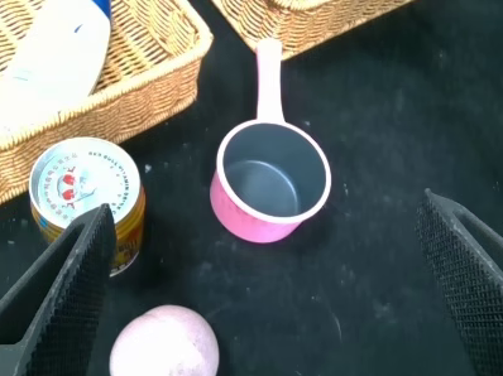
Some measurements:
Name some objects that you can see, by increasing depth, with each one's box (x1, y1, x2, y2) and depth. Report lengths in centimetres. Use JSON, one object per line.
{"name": "yellow tin can", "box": [29, 138, 147, 276], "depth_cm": 23.2}
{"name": "pink saucepan", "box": [210, 39, 331, 244], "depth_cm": 35.4}

